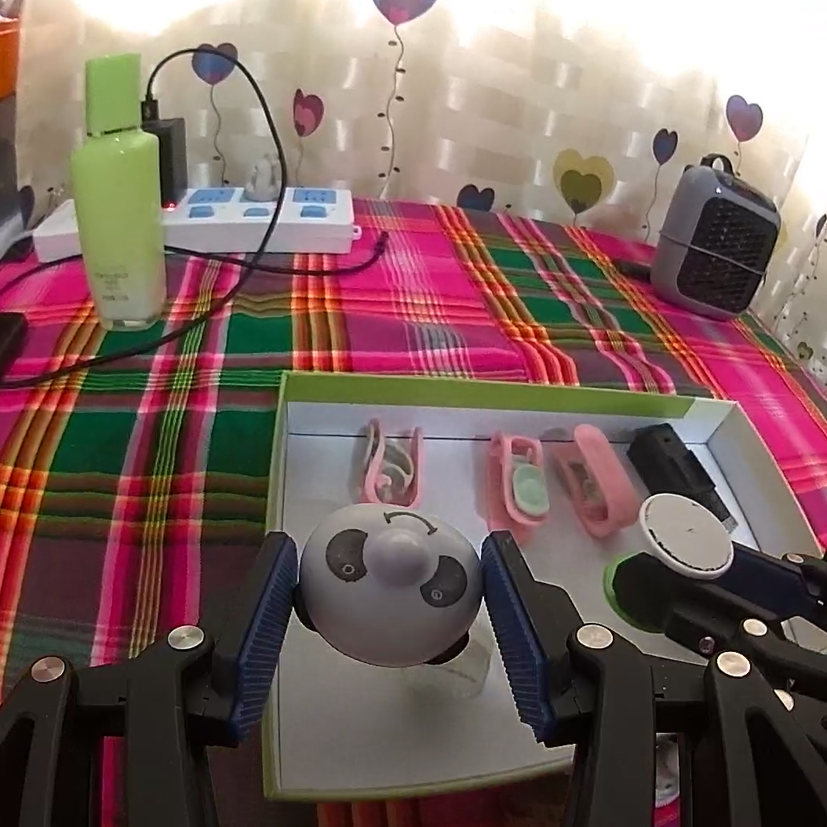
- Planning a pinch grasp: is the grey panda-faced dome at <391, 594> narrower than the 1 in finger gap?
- no
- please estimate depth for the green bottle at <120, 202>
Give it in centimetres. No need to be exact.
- The depth is 19 cm.
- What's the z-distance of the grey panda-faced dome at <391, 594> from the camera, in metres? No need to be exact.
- It's 0.10 m away.
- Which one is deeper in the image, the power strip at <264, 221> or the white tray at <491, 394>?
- The power strip is further.
